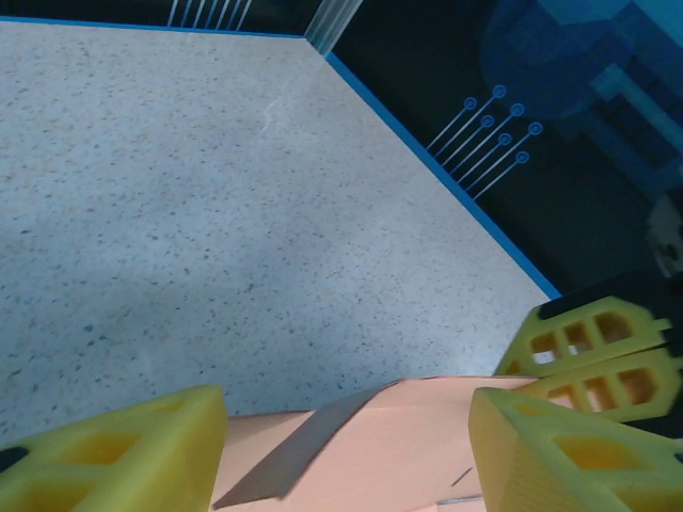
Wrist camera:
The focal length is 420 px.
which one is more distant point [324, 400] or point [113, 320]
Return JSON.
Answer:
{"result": "point [324, 400]"}
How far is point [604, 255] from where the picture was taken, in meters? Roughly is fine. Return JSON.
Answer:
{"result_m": 0.59}
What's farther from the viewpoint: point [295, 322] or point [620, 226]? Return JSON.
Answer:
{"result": "point [620, 226]"}
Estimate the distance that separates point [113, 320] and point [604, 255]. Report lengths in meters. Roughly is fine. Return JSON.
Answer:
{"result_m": 0.62}
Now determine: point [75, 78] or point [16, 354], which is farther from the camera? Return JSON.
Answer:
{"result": "point [75, 78]"}
